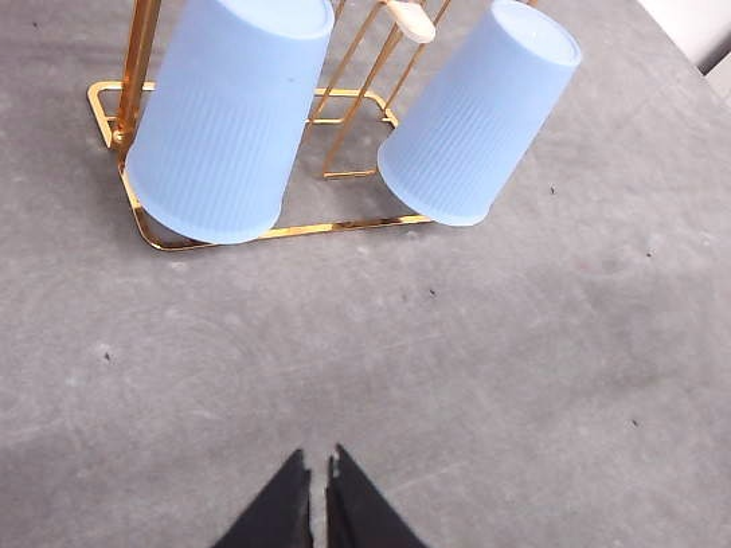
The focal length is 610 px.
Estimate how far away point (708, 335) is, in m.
0.512
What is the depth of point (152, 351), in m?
0.311
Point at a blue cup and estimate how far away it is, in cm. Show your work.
Position in the image: (454, 151)
Opposite edges: (432, 81), (528, 145)
Span in the image = √((528 − 432)² + (145 − 81)²) = 115 px
Physical span ≈ 6.9 cm
Depth = focal length × physical span ÷ span in the image = 610 × 6.9 ÷ 115 = 36.6 cm
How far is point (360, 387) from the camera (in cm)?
35.0
